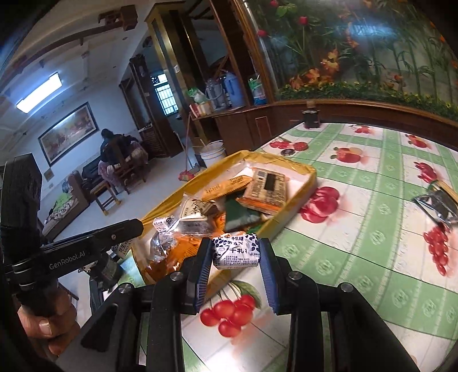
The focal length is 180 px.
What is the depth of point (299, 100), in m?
1.113
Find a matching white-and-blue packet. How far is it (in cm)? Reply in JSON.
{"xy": [236, 251], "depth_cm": 11.5}
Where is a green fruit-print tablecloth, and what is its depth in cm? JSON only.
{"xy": [372, 237], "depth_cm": 16.6}
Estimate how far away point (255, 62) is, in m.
1.133
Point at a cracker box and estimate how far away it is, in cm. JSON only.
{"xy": [266, 187], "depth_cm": 25.0}
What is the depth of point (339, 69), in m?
0.784
